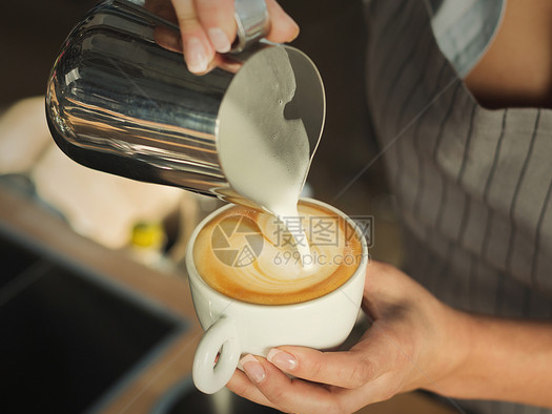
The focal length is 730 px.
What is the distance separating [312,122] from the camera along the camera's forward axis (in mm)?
486

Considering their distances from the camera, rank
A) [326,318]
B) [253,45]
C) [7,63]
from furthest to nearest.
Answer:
[7,63] → [326,318] → [253,45]

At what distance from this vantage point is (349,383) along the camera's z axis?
51 centimetres

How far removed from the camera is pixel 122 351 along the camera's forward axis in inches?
33.4

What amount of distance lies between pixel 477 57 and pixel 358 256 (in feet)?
1.12

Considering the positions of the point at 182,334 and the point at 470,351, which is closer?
the point at 470,351

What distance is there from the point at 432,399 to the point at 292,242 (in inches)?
13.9

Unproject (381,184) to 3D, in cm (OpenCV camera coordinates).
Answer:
(30, -6, 207)

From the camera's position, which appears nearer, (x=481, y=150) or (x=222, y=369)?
(x=222, y=369)

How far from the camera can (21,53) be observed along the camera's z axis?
2.88 metres

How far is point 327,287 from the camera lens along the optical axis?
0.50 meters

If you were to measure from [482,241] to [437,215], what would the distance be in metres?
0.06

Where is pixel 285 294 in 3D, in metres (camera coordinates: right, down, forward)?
(0.01, 0.06, 0.50)

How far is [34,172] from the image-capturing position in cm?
113

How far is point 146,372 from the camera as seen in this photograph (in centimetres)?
81

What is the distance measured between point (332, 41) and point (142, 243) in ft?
1.95

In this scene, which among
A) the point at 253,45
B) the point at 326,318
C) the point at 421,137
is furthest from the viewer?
the point at 421,137

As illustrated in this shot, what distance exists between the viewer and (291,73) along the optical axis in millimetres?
439

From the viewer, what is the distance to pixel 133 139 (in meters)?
0.42

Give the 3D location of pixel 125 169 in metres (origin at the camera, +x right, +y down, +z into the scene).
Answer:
(-0.09, -0.02, 0.46)

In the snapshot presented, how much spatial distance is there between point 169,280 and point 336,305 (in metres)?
0.47

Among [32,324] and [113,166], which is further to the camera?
[32,324]

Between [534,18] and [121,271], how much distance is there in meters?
0.56
